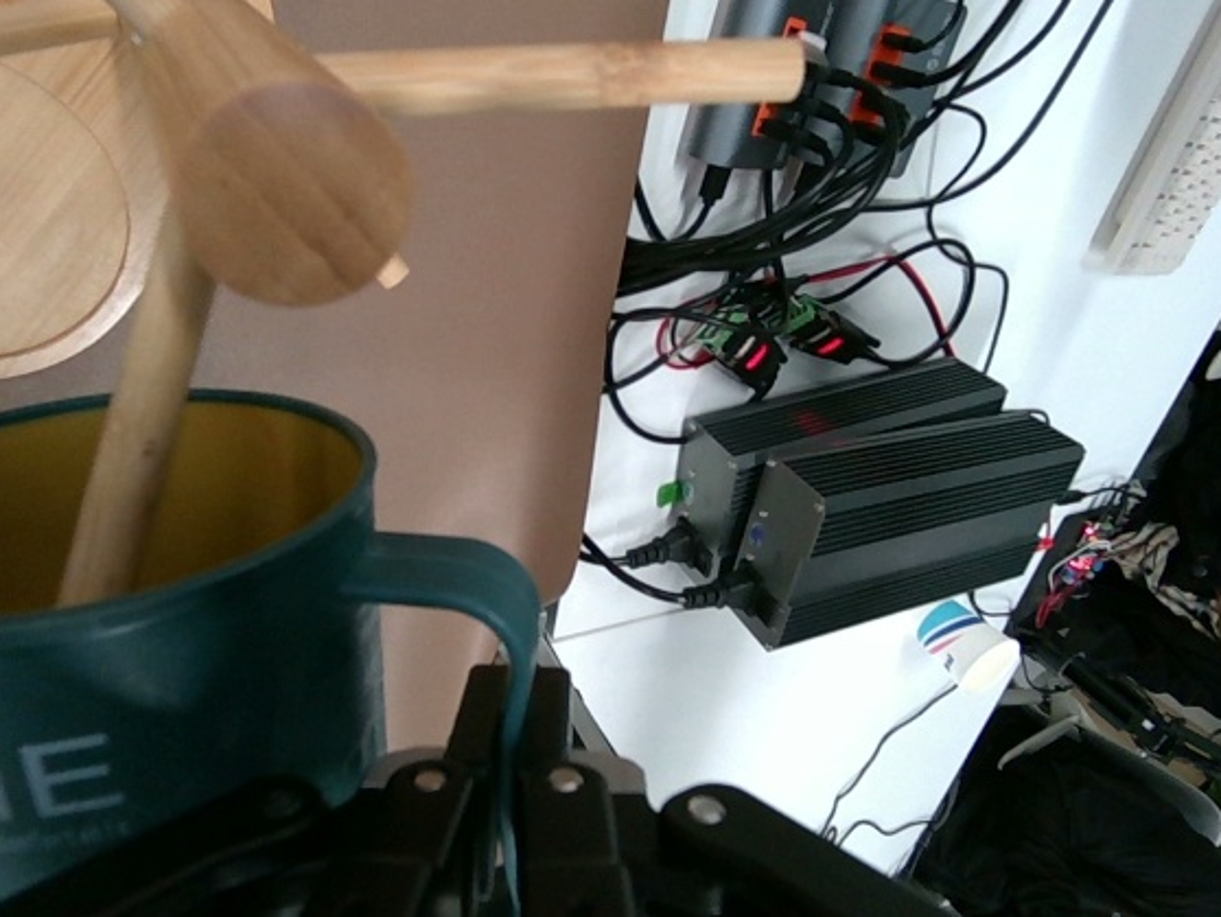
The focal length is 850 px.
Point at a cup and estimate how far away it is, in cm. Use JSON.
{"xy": [970, 648], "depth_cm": 79.3}
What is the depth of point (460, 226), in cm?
41.1
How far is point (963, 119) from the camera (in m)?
0.53
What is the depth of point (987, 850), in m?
1.52
